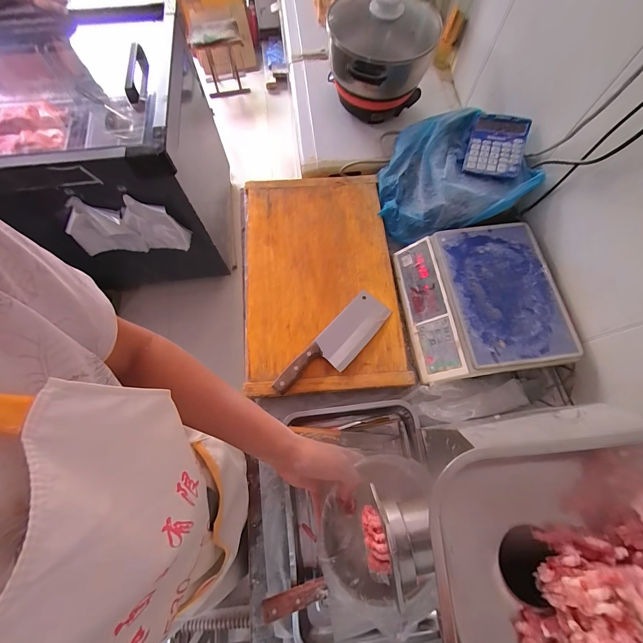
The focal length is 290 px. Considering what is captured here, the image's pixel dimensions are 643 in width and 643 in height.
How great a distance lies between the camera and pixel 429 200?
0.704 meters

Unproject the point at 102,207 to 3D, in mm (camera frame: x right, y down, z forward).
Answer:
(-755, -395, 1011)

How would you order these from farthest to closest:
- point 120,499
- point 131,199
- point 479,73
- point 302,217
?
1. point 131,199
2. point 479,73
3. point 302,217
4. point 120,499

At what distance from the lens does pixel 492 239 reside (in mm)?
678

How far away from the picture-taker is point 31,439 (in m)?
0.177

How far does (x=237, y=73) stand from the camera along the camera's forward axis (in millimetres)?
1807

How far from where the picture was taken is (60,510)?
6.66 inches

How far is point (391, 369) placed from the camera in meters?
0.641

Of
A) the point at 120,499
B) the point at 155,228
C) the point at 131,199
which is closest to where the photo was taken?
the point at 120,499

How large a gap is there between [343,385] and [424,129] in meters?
0.654

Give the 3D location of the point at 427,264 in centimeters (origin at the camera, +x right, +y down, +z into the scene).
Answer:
(24.8, -13.4, 68.8)

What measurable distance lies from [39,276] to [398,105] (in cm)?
95.6

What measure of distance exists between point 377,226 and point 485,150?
0.289 metres

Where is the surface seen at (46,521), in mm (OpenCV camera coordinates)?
(-150, 109, 159)

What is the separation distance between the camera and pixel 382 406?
61.6 cm

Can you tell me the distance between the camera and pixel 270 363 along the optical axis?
632mm

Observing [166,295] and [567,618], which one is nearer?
[567,618]

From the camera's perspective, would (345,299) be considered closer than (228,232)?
Yes

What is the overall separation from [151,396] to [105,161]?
2.919ft

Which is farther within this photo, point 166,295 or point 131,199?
point 166,295

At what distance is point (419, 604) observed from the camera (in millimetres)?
383

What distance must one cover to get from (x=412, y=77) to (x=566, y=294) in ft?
2.142

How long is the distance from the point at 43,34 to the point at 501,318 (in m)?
1.729
